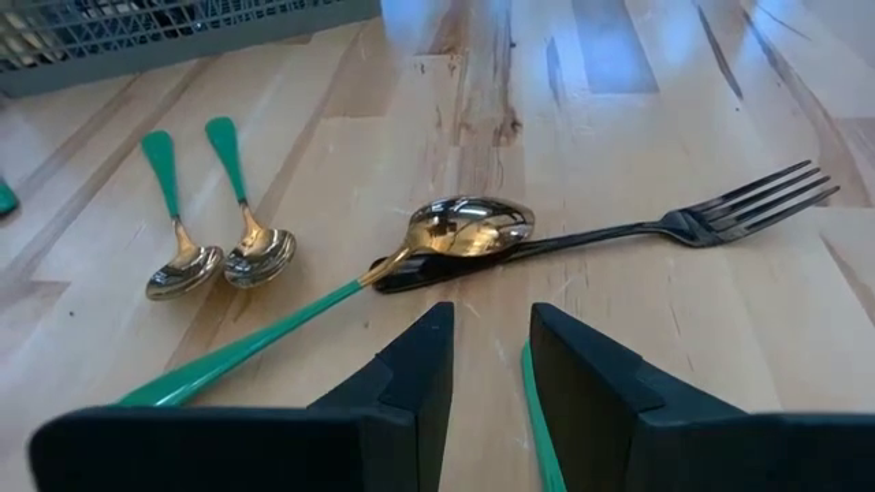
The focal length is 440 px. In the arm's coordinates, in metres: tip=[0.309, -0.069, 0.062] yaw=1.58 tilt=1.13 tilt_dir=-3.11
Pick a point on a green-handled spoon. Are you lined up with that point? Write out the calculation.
Green-handled spoon: pixel (458, 228)
Where the gripper would land if lowered vertically: (481, 432)
Error right in the picture ≈ -0.005 m
Error up in the picture ≈ 0.082 m
Picture right, in the arm's axes = (cos(yaw), sin(yaw)) = (cos(1.58), sin(1.58)) = (-0.009, 1.000)
Picture up, in the arm's axes = (-sin(yaw), cos(yaw)) = (-1.000, -0.009)
Move = error right × picture right + error up × picture up = -0.005 × (-0.009, 1.000) + 0.082 × (-1.000, -0.009) = (-0.082, -0.006) m
New position = tip + move = (0.309, -0.069) + (-0.082, -0.006) = (0.227, -0.075) m
Length of the move = √((-0.082)² + (-0.006)²) = 0.082 m
Lined up (within 0.02 m)? 0.082 ≥ 0.02, so no
